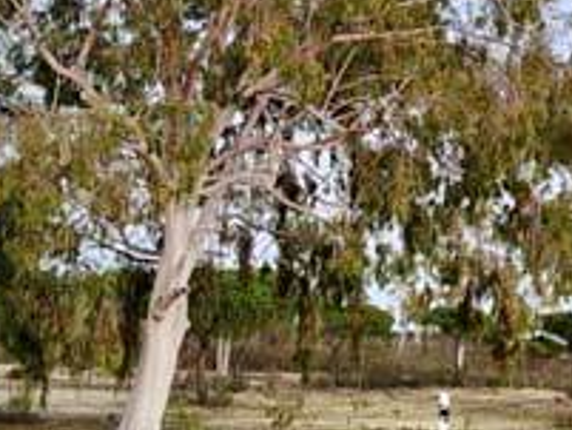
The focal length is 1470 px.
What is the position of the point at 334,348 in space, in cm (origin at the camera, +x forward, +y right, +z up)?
(5652, 187, -509)

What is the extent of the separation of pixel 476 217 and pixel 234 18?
4.68 meters

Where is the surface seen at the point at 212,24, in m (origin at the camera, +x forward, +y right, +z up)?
(19.70, -0.97, 2.53)

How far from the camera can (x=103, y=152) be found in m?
17.4

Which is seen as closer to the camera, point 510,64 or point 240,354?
point 510,64

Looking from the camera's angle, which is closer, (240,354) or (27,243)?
(27,243)

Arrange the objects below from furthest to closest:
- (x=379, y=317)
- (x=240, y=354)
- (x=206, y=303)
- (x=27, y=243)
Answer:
(x=240, y=354)
(x=379, y=317)
(x=206, y=303)
(x=27, y=243)

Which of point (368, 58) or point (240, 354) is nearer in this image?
point (368, 58)

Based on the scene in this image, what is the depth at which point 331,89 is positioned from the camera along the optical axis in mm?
20104

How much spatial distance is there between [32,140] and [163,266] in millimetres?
3581

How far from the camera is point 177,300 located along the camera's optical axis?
793 inches

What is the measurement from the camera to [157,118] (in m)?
18.3

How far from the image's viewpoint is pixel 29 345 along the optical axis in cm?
2798

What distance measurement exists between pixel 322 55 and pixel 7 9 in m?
4.59

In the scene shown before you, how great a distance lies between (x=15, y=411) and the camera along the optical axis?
3284 cm

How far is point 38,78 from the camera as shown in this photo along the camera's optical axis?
22.2 metres

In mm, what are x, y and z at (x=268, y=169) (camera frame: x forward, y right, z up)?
(20659, -230, 636)

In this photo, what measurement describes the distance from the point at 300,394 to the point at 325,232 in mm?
29107

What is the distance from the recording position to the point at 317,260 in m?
23.1

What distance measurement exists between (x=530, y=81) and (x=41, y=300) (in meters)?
7.51

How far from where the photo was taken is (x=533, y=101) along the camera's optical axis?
19.6 meters

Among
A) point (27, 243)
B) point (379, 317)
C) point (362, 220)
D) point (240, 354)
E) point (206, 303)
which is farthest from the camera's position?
point (240, 354)

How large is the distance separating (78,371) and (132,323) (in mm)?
2227
